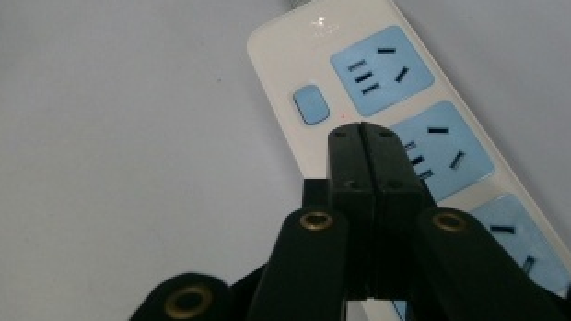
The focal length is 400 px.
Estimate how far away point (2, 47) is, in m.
0.254
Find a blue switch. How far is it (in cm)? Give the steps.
Position in the image: (308, 98)
Edge pixels: (302, 87), (320, 122)
Apparent size = sqrt((320 - 302)**2 + (122 - 87)**2) = 39 px
Physical size ~ 1.7 cm
Distance = focal length * physical size / apparent size = 400 * 1.7 / 39 = 17.4 cm
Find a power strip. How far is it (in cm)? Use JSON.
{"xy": [347, 67], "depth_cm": 17.2}
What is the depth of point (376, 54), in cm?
17.2
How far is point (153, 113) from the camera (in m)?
0.212
